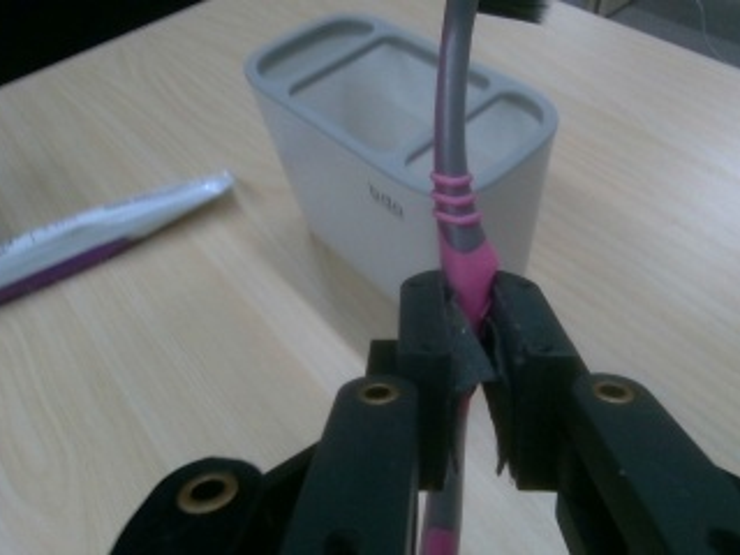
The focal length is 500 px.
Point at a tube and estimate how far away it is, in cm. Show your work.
Location: (24, 262)
Endpoints: (68, 218), (87, 265)
Size in pixels = √((87 − 68)² + (265 − 218)²) = 51 px
True size ≈ 3.1 cm
Depth = focal length × true size ÷ size in pixels = 500 × 3.1 ÷ 51 = 30.4 cm
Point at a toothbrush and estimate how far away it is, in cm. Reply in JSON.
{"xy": [468, 255], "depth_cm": 9.6}
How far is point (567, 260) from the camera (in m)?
0.302
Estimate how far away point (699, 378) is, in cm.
25.4
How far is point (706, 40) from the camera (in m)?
1.519
